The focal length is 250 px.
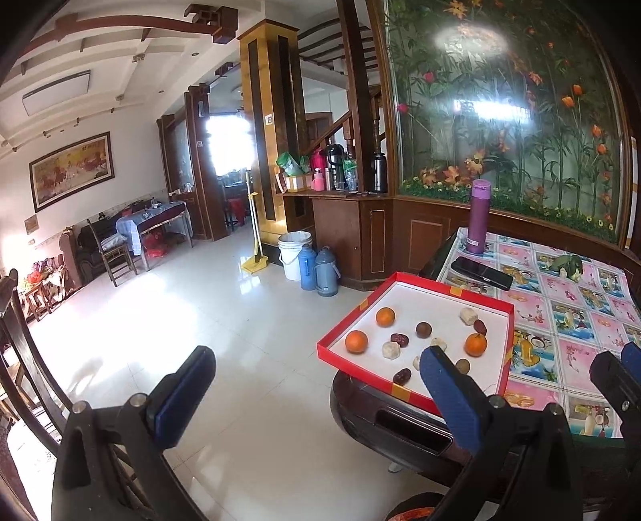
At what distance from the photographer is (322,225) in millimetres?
1917

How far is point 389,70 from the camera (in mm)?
1197

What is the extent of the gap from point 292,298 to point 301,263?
0.951 feet

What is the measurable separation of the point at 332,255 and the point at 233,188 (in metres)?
2.923

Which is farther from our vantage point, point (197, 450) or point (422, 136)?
point (422, 136)

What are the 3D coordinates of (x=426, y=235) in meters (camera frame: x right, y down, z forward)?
(0.753, -0.285, 1.569)

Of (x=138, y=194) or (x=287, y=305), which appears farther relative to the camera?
(x=138, y=194)

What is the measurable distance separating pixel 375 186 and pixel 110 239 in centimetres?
335.9

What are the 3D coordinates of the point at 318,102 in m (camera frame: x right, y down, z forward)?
(0.043, -4.211, 4.910)

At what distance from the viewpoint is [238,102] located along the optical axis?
158.85 inches

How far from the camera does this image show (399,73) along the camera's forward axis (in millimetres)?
1206

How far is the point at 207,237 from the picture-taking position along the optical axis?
364.1cm

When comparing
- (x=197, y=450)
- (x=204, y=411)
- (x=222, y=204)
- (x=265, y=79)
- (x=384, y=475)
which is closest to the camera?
(x=384, y=475)

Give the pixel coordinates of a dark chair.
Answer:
(28,360)

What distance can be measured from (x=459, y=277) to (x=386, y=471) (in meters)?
0.802

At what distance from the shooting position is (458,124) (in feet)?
3.781

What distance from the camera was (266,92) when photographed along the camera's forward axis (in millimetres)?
1727

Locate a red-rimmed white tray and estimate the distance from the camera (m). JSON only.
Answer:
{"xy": [505, 344], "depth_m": 0.300}

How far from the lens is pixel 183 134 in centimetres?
329.9
